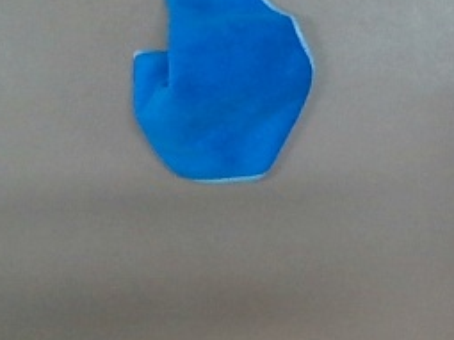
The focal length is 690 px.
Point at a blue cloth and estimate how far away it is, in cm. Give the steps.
Position in the image: (219, 98)
Edge pixels: (169, 43), (303, 102)
Size in the image = √((303 − 169)² + (102 − 43)²) = 146 px
Physical size ≈ 12.3 cm
Distance = focal length × physical size / size in the image = 690 × 12.3 / 146 = 58.1 cm
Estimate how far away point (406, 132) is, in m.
0.61
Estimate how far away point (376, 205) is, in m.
0.63
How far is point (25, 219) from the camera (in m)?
0.64
